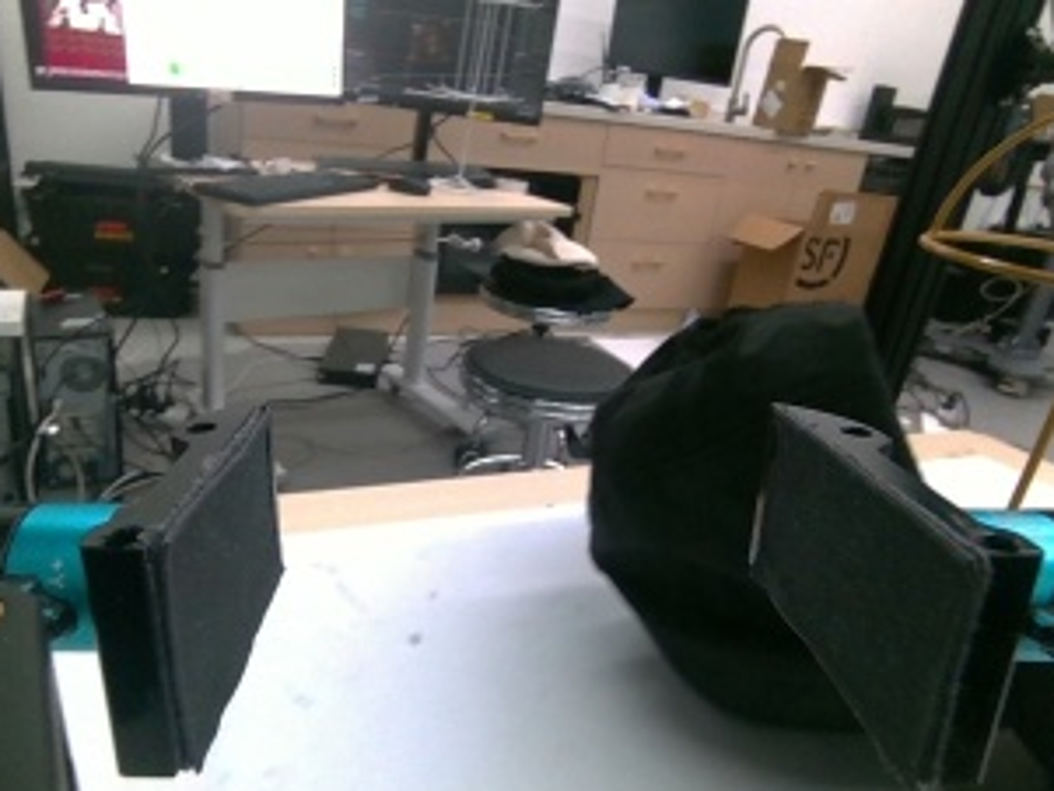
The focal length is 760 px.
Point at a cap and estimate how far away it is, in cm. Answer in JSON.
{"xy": [716, 509], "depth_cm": 23.1}
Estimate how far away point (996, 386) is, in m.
3.047
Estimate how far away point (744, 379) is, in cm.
22.4
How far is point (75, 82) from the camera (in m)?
1.399
